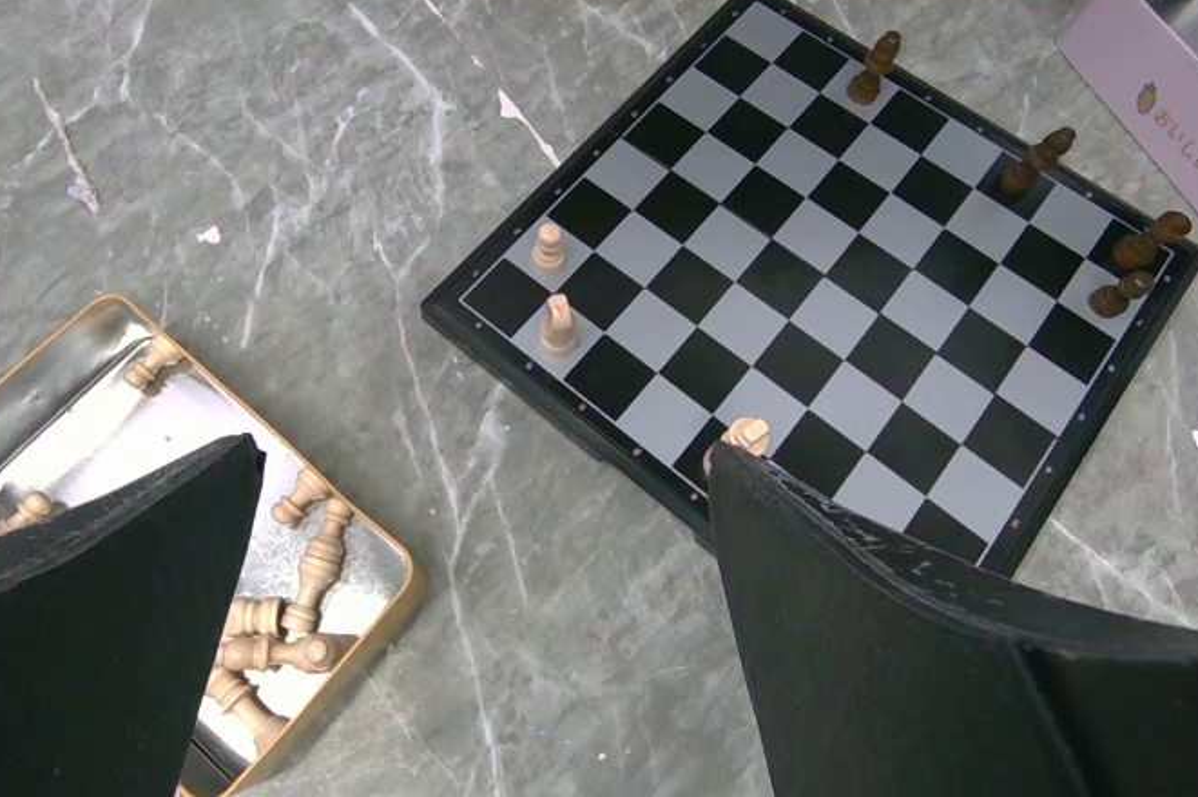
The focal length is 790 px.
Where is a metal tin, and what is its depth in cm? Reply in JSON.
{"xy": [64, 433], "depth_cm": 36.7}
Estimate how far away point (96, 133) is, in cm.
43.5
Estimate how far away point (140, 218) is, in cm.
41.5
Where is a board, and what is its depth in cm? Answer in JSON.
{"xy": [811, 279], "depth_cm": 38.4}
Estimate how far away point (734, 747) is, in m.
0.324
